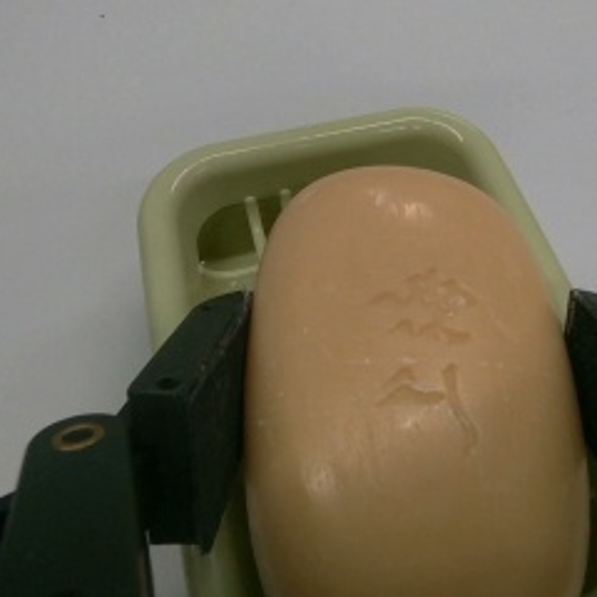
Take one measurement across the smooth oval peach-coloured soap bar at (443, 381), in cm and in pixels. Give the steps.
Real size ≈ 5.1 cm
Opposite edges: (247, 381), (570, 381)
Size in pixels = 570 − 247 = 323 px
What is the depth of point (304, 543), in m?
0.072
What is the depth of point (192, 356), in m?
0.075
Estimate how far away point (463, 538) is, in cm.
7.1
